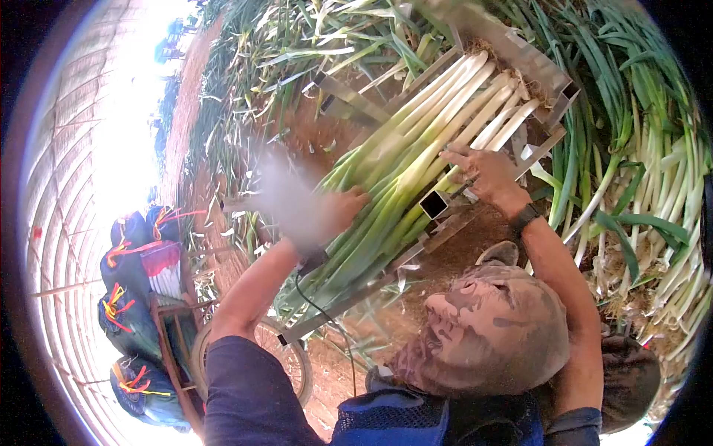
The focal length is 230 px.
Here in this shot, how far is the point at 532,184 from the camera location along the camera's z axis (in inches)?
20.60

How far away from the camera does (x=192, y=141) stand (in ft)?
6.164

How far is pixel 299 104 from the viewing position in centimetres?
95.6

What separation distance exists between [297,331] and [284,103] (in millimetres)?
1071

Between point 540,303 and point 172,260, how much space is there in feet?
4.459

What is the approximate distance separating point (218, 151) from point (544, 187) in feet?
6.671

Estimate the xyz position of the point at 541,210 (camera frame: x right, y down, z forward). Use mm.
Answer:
(480, -47, 519)

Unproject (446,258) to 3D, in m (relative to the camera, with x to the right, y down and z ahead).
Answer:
(0.231, 0.098, 0.682)

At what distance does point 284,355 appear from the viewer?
1.289 meters

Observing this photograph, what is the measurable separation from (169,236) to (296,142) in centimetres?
94.5

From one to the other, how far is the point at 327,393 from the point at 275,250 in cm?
124.7

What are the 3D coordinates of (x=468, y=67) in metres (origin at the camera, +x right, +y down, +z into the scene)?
(0.213, -0.352, 0.382)

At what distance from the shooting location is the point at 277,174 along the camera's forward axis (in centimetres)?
106.8

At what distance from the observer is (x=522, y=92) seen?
347 millimetres

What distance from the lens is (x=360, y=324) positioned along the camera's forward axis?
0.871 meters

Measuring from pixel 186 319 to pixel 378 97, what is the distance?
1.546 m

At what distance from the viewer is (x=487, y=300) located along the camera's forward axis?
0.177 m

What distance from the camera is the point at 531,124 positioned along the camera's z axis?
509 millimetres
